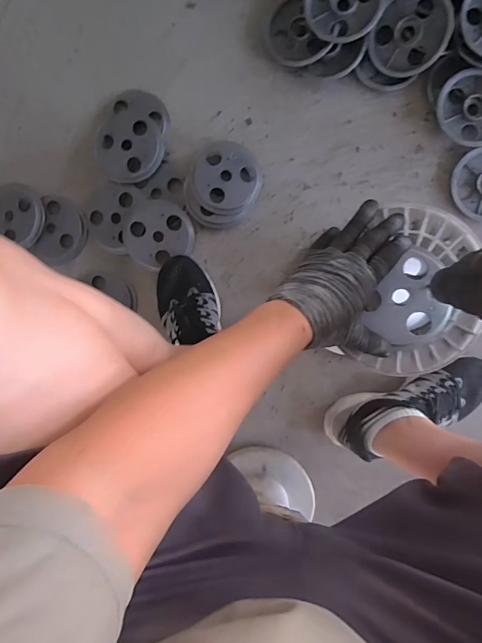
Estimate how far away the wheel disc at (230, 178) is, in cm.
65.3
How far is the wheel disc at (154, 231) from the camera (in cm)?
67.1
